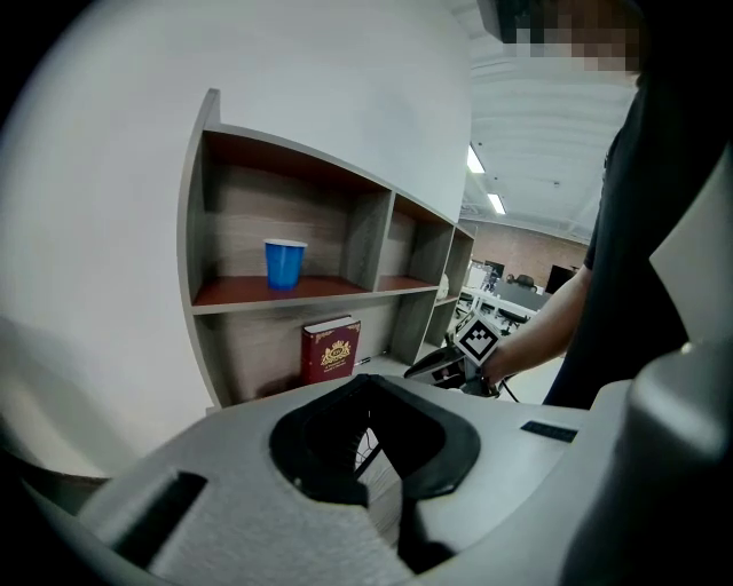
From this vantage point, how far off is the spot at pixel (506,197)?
119.8 in.
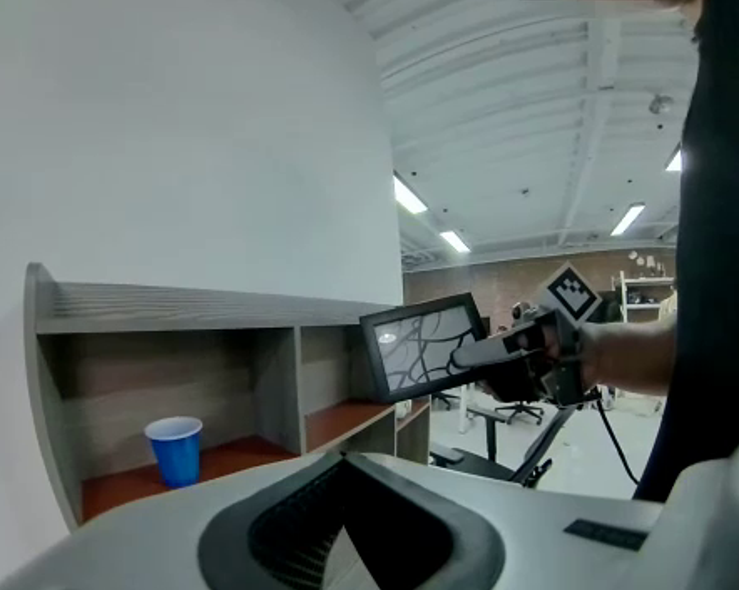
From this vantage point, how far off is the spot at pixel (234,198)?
16.6 in.
